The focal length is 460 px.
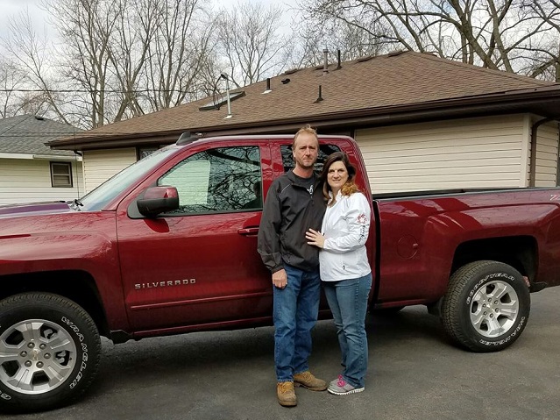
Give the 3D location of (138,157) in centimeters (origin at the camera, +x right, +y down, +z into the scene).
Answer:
(-413, -153, 1341)

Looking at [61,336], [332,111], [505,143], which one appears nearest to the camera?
[61,336]

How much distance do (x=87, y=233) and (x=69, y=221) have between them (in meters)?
0.16

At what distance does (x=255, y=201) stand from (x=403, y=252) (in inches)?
52.7

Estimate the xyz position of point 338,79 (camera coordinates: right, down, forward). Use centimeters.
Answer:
(167, -371, 1308)

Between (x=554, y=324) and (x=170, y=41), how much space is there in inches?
1192

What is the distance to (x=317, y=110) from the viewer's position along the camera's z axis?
430 inches

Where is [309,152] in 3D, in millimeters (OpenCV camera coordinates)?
(211, -410, 3262)

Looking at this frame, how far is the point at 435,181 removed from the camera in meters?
9.59

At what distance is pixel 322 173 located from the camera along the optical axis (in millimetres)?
3334

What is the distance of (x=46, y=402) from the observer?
3.14 meters

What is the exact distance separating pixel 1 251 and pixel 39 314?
1.60 ft

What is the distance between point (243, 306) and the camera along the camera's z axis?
3530 millimetres

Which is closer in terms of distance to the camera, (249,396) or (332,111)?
(249,396)

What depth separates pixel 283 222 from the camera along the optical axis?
3.27 metres

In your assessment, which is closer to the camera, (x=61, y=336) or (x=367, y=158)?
(x=61, y=336)

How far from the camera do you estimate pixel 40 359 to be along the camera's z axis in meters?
3.15

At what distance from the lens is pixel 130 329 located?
335cm

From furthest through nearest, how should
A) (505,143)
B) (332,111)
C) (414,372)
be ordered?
(332,111) → (505,143) → (414,372)

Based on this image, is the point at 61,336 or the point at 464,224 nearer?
the point at 61,336

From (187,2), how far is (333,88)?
73.2 feet

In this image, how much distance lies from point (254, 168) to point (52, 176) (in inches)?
686

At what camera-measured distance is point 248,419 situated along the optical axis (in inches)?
120
